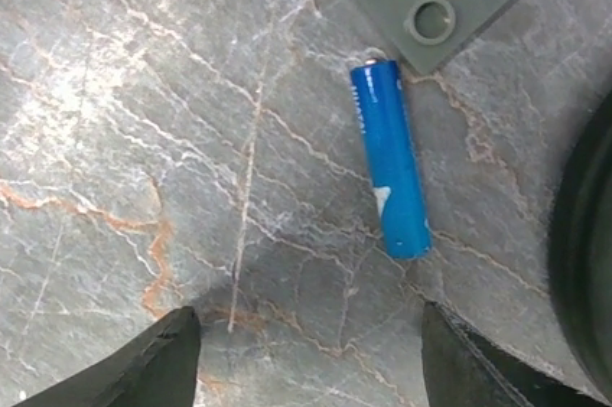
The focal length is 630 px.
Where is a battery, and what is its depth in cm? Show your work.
Position in the image: (374, 77)
Endpoints: (372, 61), (410, 258)
Size in the image = sqrt((410 - 372)^2 + (258 - 61)^2) = 201 px
True size ≈ 4.4 cm
Depth = focal length * true size / size in the image = 630 * 4.4 / 201 = 13.8 cm
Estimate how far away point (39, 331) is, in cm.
15.5
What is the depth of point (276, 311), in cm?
15.3
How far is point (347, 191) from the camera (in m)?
0.14
